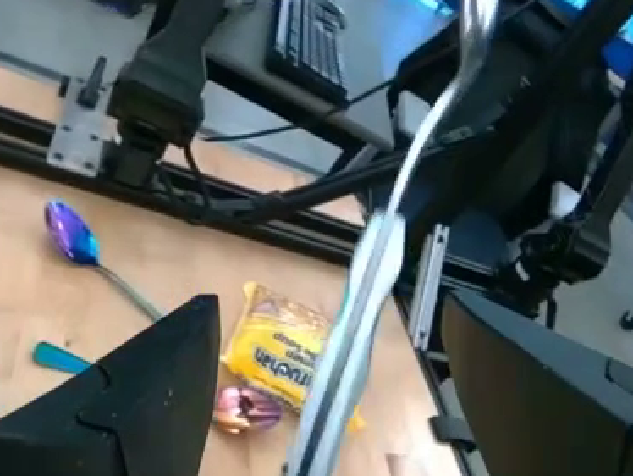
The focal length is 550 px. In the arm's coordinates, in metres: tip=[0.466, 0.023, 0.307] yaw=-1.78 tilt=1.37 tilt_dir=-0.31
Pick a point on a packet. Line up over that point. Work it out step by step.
Packet: pixel (281, 332)
Going straight down, the gripper lands at: (327, 310)
Offset right in the picture ~ 0.120 m (measured parallel to the ground, though from here the point appears left of the landing spot)
Offset up in the picture ~ 0.280 m (measured parallel to the ground, though from here the point appears below the landing spot)
Picture right, in the arm's axes = (cos(yaw), sin(yaw)) = (cos(-1.78), sin(-1.78)) = (-0.208, -0.978)
Picture up, in the arm's axes = (-sin(yaw), cos(yaw)) = (0.978, -0.208)
Move = offset right * picture right + offset up * picture up = 0.120 * (-0.208, -0.978) + 0.280 * (0.978, -0.208) = (0.249, -0.176) m
New position = tip + move = (0.466, 0.023) + (0.249, -0.176) = (0.715, -0.153) m
Length of the move = sqrt(0.249**2 + (-0.176)**2) = 0.305 m
Lined up before moving (within 0.02 m)? 0.305 >= 0.02, so no
